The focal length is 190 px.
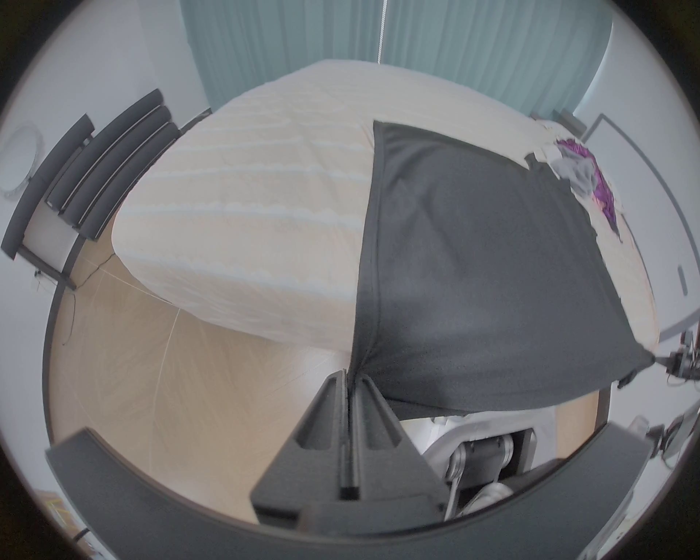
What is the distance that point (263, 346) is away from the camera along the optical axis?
54.0 cm

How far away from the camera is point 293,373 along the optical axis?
0.515 metres

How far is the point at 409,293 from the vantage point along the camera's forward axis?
0.519 ft

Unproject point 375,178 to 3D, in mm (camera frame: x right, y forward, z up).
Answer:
(33, 221, 128)

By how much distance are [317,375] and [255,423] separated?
252mm

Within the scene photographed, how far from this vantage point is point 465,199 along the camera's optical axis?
0.730ft

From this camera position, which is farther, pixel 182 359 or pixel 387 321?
pixel 182 359

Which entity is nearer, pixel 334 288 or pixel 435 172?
pixel 334 288

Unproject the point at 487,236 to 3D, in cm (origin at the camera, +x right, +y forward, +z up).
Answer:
(16.4, 19.1, 5.2)

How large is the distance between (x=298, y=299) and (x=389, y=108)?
18.28 inches

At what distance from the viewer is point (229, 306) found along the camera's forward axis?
0.257 m

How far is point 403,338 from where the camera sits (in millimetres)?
145

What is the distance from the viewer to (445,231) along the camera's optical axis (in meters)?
0.187

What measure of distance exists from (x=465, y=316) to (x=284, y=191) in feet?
0.777

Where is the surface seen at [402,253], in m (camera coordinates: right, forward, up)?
(0.050, 0.173, 0.025)

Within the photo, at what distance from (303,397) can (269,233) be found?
498 millimetres

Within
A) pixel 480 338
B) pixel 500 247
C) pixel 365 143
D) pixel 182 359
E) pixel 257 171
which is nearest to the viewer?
pixel 480 338

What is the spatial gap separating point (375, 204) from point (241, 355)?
0.588m

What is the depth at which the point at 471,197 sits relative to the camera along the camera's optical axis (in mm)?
225

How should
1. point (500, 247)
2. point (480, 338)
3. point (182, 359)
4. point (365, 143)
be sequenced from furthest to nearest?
point (182, 359)
point (365, 143)
point (500, 247)
point (480, 338)

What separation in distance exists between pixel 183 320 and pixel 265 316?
23.03 inches

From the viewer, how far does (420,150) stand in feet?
0.842
